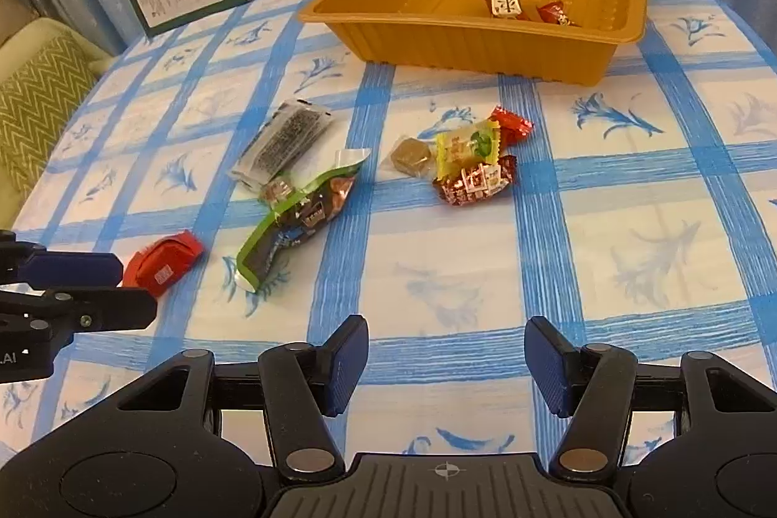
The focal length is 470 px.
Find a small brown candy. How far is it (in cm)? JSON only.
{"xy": [412, 158], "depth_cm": 30.0}
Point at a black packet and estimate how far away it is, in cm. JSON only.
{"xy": [283, 145], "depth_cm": 32.2}
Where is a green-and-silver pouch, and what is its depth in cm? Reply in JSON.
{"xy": [298, 220], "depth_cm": 26.9}
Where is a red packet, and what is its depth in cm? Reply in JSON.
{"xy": [164, 263], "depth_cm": 27.5}
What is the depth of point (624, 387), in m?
0.076
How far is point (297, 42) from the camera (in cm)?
45.8
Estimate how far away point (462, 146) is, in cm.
27.8
